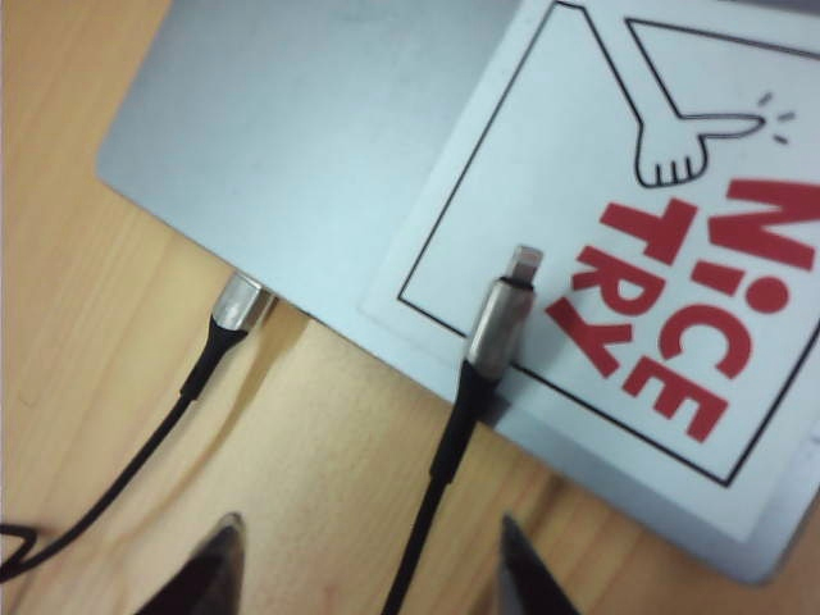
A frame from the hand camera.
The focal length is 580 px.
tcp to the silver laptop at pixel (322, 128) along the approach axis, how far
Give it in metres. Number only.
0.098
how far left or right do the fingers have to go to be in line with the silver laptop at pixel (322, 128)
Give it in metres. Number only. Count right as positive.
-0.019
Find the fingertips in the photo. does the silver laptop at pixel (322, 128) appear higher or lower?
higher
